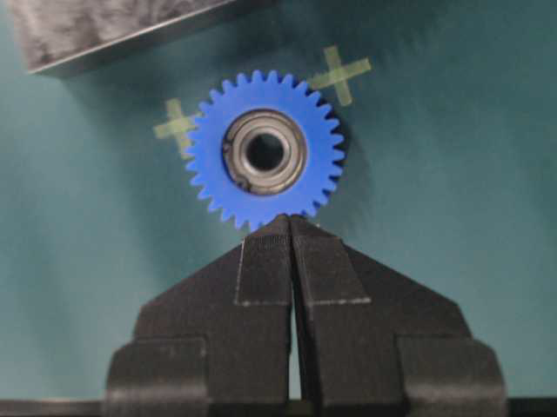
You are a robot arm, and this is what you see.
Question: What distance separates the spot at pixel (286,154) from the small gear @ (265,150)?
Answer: 1.1 cm

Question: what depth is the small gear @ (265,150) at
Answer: 22.9 cm

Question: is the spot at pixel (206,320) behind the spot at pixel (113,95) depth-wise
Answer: nope

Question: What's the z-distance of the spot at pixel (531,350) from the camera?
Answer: 22.9 cm

